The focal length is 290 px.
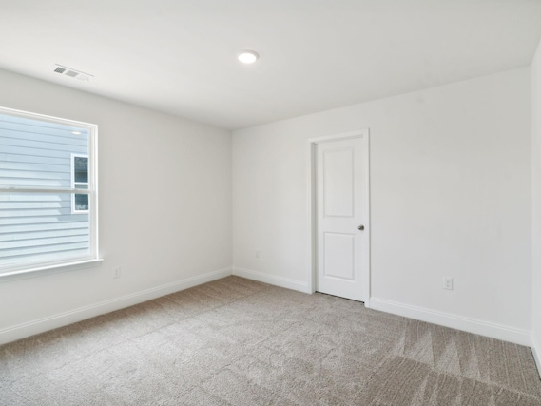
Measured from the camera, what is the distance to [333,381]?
6.79 feet

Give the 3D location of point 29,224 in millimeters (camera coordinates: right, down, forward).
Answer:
(-2320, 211, 2777)

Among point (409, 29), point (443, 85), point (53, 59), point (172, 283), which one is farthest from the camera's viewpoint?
point (172, 283)

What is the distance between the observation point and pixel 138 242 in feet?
11.8

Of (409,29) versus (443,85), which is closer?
(409,29)

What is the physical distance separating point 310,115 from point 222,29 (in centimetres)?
214

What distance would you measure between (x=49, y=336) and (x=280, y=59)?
10.8 feet

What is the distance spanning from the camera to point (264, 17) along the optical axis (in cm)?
187

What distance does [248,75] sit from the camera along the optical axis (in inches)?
107

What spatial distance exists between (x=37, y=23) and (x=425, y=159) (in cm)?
344

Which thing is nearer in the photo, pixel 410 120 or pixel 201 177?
pixel 410 120

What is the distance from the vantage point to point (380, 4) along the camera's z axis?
5.72 feet

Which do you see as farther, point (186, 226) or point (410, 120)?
point (186, 226)

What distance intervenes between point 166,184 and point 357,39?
2863 millimetres

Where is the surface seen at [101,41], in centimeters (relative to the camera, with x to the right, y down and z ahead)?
(-124, -118, 211)

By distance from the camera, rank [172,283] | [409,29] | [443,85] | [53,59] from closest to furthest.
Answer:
[409,29] < [53,59] < [443,85] < [172,283]

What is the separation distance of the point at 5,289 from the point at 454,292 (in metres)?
4.22

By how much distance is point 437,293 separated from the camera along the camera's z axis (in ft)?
9.77

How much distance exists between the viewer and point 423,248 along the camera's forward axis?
10.1 ft

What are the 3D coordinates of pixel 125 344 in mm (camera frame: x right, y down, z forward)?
(-1296, 1270, 2589)

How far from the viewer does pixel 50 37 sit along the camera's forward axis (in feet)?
6.78

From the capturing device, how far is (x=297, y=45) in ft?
7.22

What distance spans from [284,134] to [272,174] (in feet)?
2.01
